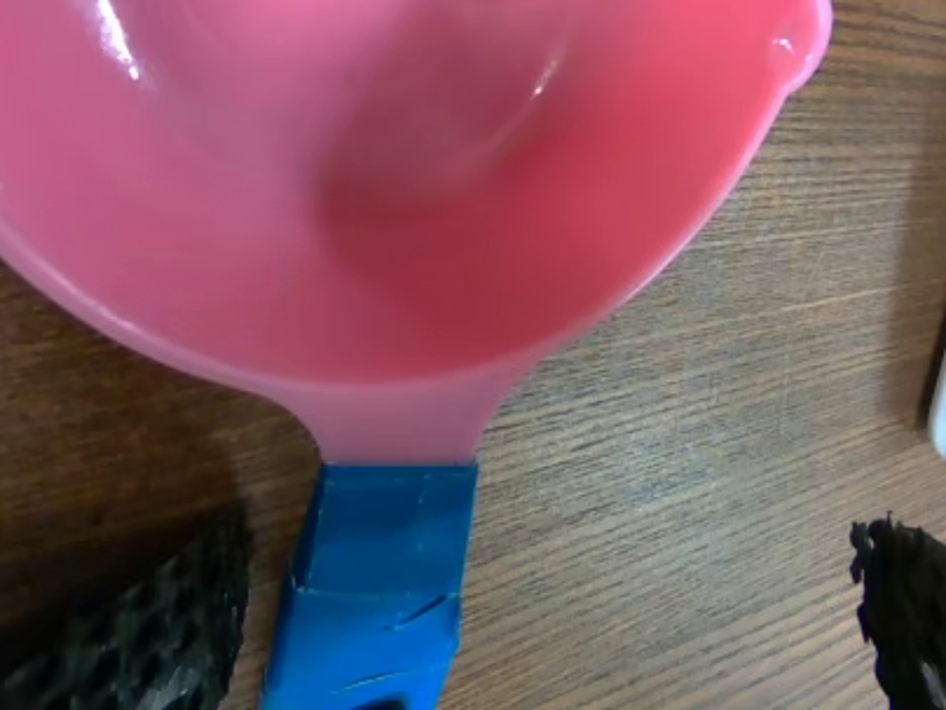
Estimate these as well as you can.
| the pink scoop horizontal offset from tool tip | 2.5 cm to the left |
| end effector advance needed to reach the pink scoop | 1.5 cm |
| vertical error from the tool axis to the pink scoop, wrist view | 5.3 cm up |
